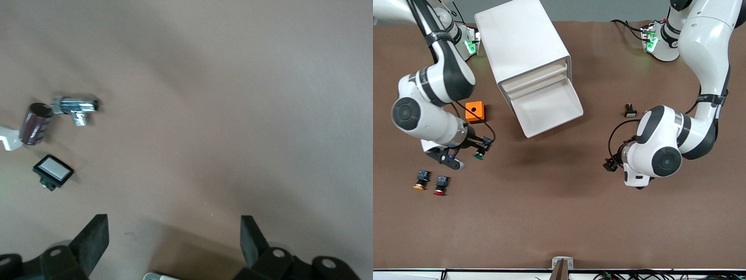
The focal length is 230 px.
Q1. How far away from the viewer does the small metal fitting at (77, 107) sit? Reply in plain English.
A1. 29.1cm from the camera.

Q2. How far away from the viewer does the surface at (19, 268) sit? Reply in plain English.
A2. 9.8cm from the camera.

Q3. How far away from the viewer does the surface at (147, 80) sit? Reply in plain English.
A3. 27.8cm from the camera.

